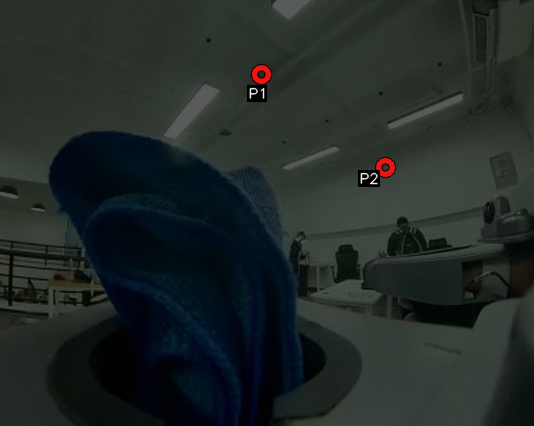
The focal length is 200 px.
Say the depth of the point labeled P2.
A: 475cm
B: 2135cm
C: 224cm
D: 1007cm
A
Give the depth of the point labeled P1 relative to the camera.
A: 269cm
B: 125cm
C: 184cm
A
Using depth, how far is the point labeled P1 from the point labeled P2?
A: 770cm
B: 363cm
B
